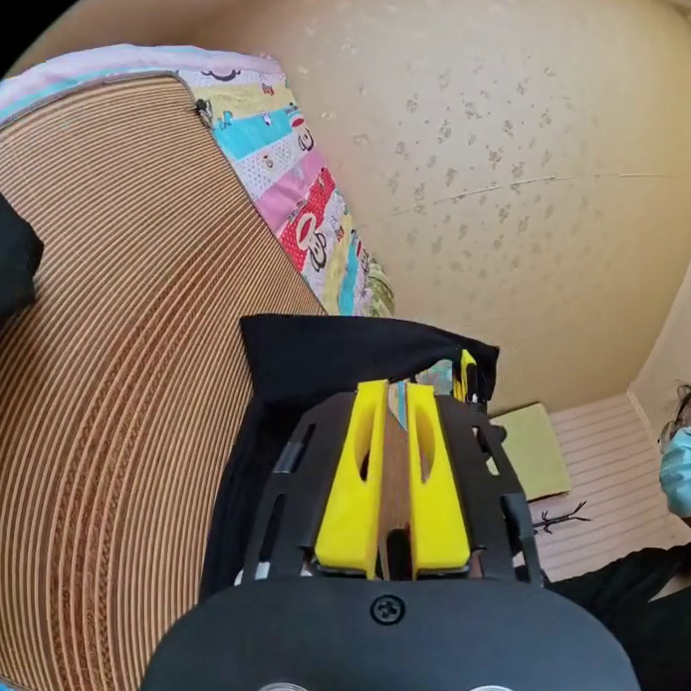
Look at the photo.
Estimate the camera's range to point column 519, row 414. In this image, the depth of point column 519, row 414 is roughly 199.1 centimetres.
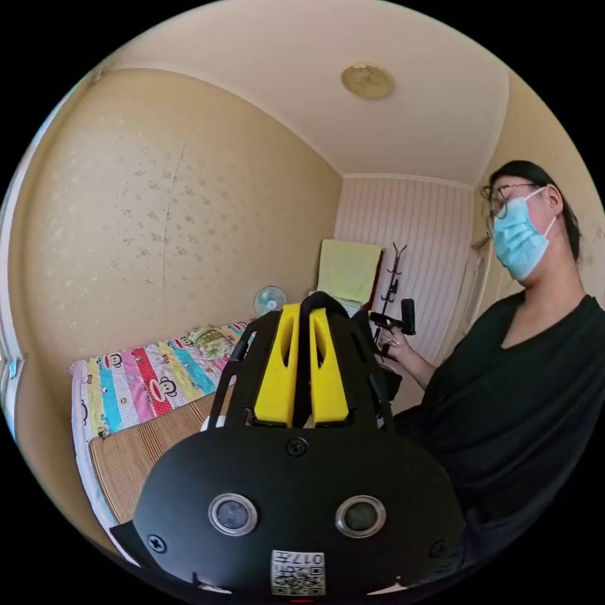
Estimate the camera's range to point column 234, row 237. In this image, the depth of point column 234, row 237 is roughly 125.7 centimetres.
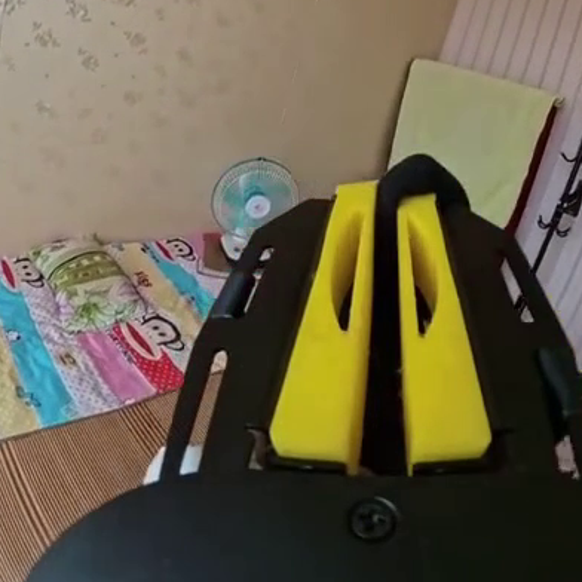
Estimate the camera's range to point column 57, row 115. In this image, the depth of point column 57, row 115 is roughly 101.7 centimetres.
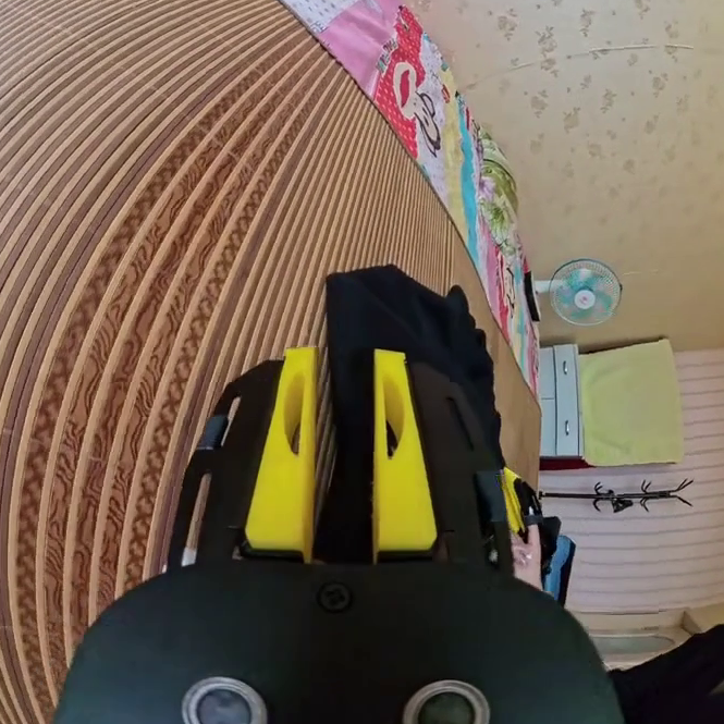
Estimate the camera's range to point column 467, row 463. In this image, the depth of point column 467, row 463 is roughly 7.9 centimetres.
